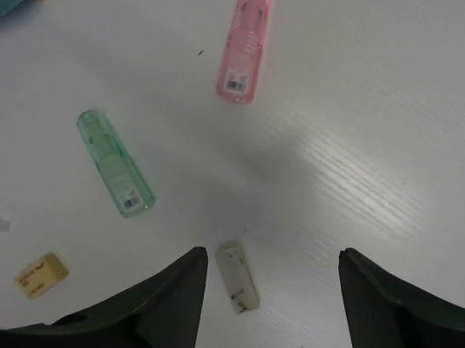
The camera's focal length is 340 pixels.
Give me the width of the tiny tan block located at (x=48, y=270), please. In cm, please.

2.2cm

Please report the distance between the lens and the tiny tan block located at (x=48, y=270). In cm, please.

26.4cm

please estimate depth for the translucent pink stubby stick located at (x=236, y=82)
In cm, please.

23.7cm

